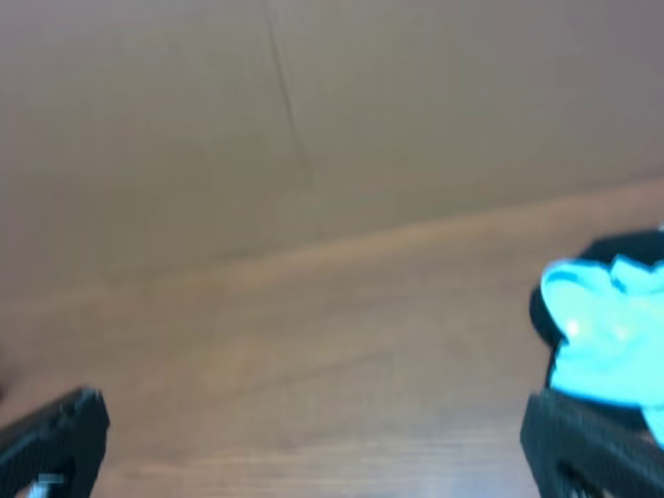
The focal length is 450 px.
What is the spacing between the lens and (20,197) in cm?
73.8

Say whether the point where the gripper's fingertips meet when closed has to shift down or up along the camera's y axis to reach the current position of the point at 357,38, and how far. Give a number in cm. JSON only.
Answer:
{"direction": "up", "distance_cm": 31.6}

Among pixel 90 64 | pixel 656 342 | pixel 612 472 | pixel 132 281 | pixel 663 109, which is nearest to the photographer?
pixel 612 472

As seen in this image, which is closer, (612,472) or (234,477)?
(612,472)

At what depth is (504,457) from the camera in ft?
1.468

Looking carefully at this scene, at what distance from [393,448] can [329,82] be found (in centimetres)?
48.0

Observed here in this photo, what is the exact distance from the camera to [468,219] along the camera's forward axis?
2.423 ft

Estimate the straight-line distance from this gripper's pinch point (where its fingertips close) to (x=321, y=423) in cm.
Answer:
45.9

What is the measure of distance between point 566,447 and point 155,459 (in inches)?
22.34

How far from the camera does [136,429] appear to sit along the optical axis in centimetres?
57.7

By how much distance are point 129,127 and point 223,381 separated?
1.314 feet

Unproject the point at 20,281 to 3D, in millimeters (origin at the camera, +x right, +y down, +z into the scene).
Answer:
(-625, 65, 868)

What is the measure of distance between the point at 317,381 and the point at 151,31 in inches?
19.96

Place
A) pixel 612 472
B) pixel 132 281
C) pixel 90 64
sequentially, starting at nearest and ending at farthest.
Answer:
pixel 612 472 < pixel 90 64 < pixel 132 281

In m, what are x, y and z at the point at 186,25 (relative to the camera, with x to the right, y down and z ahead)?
(-0.193, -0.295, 0.580)

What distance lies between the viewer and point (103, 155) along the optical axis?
691 mm

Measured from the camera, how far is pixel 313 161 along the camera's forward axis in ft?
2.328

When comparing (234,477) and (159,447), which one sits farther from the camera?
(159,447)

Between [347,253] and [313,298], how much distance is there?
0.342 feet

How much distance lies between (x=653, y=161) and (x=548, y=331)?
0.376 m

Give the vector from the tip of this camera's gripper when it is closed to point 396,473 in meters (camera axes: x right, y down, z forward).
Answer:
(0.069, 0.195, 0.365)

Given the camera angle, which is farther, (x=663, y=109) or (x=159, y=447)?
(x=663, y=109)

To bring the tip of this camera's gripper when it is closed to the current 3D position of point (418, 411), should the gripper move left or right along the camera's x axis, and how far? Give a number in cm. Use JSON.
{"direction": "right", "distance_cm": 10.0}

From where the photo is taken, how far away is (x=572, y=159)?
2.317 feet

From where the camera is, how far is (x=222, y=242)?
805mm

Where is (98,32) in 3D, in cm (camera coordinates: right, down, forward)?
(-31.0, -28.8, 57.9)

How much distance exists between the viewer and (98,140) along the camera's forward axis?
2.215 feet
